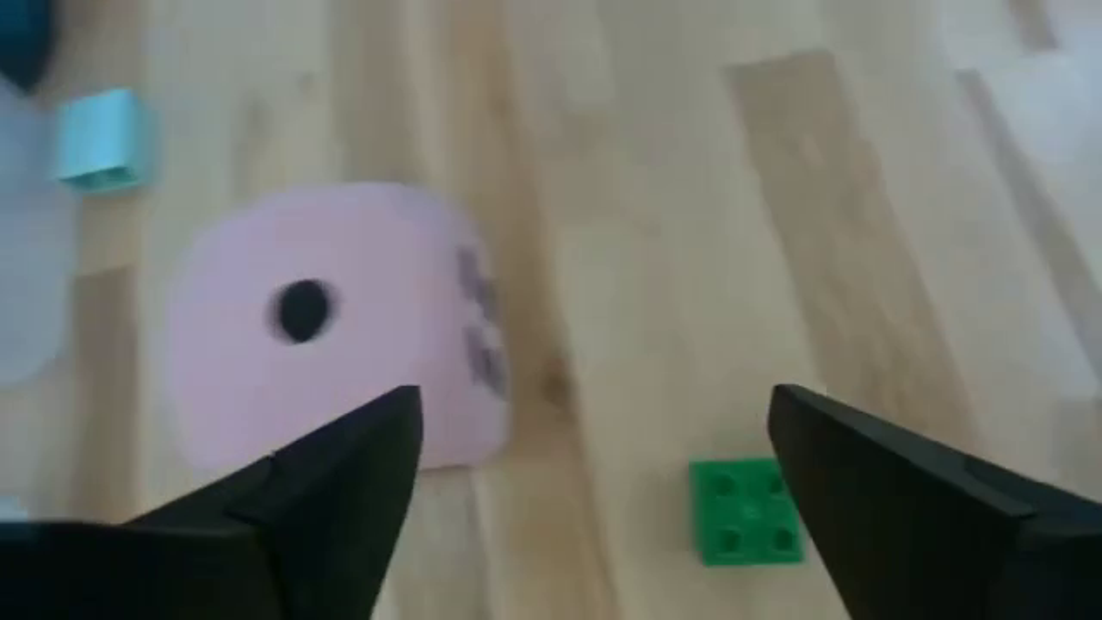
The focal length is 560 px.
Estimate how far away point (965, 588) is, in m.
0.064
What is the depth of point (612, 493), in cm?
19.7
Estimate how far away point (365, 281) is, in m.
0.140
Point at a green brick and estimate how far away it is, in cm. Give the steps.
Pixel: (744, 510)
Edges: (744, 458), (749, 565)
Size in the image = sqrt((749 - 744)^2 + (565 - 458)^2) = 107 px
True size ≈ 3.2 cm
Distance = focal length * true size / size in the image = 560 * 3.2 / 107 = 16.7 cm
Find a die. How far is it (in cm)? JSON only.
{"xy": [329, 319], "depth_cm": 13.8}
